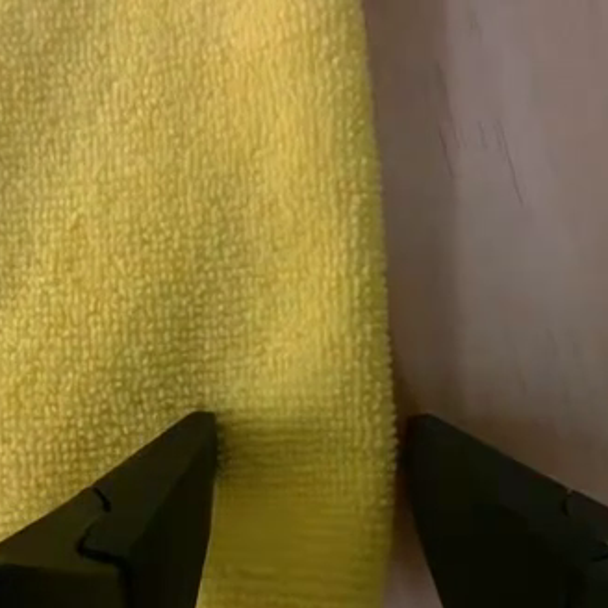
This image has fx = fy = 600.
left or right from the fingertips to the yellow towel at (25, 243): Left.
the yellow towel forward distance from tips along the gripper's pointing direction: 1.3 cm.
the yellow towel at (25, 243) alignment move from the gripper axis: 5.5 cm to the left; 3.4 cm up.
